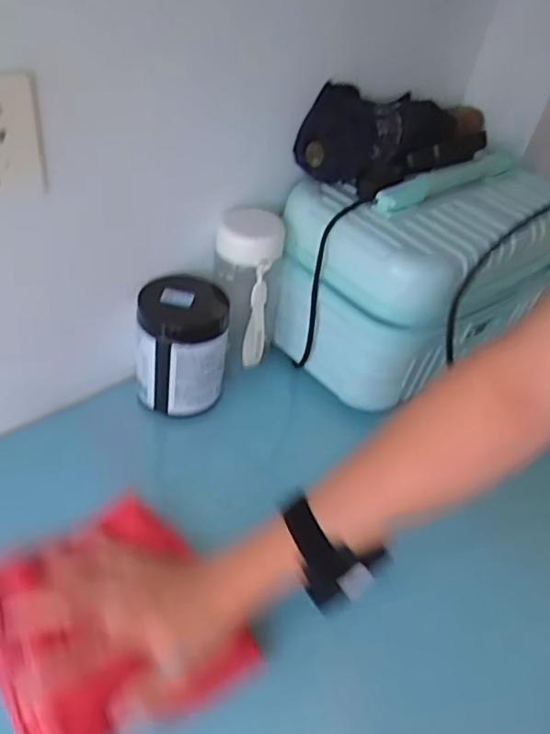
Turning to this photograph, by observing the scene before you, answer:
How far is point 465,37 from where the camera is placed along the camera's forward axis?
736mm

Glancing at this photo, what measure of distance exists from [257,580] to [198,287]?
299 mm

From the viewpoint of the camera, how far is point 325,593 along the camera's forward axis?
45.9cm

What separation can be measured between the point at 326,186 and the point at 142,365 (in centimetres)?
25.4

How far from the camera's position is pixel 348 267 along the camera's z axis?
58.2cm

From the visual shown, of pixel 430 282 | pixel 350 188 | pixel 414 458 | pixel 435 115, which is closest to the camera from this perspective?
pixel 414 458

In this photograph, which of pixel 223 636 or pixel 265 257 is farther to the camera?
pixel 265 257

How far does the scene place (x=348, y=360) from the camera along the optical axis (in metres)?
0.620

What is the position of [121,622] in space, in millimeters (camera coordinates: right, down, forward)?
(-111, 186, 420)

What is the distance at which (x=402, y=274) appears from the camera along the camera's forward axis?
56.2 centimetres

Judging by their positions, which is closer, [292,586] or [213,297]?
[292,586]

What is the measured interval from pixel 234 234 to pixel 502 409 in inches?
12.03

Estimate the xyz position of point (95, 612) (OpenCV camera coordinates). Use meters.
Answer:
(-0.134, 0.183, 0.428)

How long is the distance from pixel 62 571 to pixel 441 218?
0.470 meters

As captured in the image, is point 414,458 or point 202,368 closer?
point 414,458

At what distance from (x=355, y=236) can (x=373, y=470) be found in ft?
0.809

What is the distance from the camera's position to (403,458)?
16.01 inches

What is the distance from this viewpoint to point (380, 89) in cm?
72.8

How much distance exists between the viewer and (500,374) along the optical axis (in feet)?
1.259

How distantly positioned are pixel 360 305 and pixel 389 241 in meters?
0.065

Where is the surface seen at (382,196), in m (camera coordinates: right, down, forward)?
(0.098, -0.158, 0.590)

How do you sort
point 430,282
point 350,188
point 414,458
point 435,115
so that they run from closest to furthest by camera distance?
point 414,458 < point 430,282 < point 350,188 < point 435,115

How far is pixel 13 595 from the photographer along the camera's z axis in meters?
0.442
